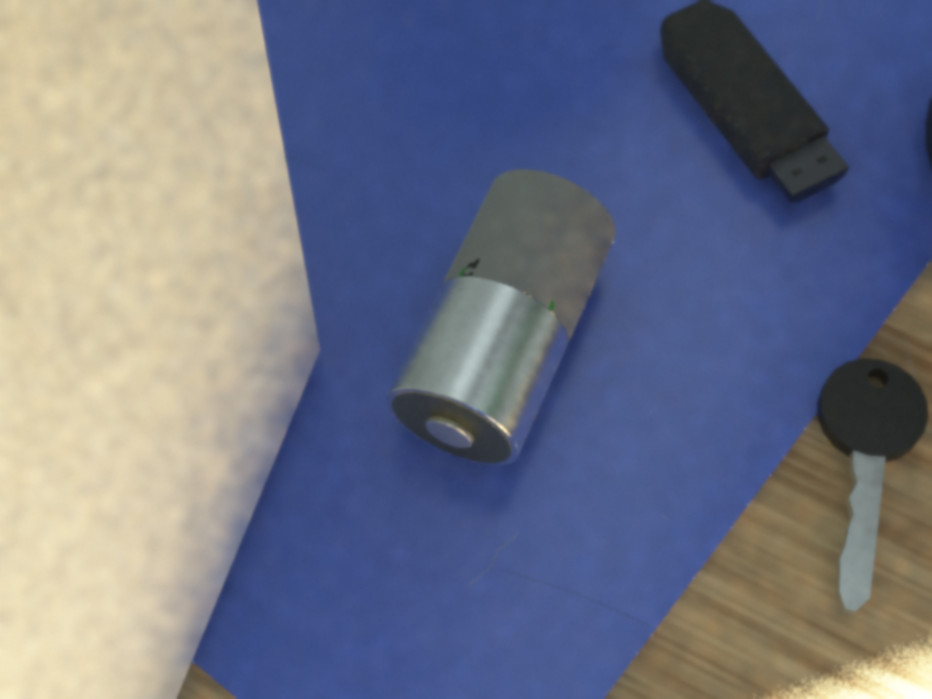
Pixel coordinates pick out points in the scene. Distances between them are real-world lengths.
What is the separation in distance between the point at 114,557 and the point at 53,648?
1.7cm

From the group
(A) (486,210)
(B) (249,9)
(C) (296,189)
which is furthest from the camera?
(C) (296,189)

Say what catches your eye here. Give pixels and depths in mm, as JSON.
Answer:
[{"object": "plug", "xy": [750, 99], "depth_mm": 298}]

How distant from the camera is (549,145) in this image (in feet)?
0.997

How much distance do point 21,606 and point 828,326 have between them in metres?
0.173

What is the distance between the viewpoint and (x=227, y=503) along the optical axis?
9.64 inches

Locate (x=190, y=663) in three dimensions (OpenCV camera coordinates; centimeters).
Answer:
(-4.8, 5.5, 25.6)

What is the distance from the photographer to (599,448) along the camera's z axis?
0.273m

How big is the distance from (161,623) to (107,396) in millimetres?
63

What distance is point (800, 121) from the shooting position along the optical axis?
296 mm

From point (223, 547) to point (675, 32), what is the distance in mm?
144

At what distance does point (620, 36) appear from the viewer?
12.47 inches

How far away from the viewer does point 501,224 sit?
26.6 centimetres

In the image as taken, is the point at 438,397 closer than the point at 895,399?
Yes

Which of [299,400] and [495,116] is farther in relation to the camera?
[495,116]

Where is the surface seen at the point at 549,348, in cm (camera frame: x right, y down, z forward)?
(1.5, 0.0, 26.0)

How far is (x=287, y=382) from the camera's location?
26.1 cm

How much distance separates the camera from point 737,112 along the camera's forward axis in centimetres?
29.7
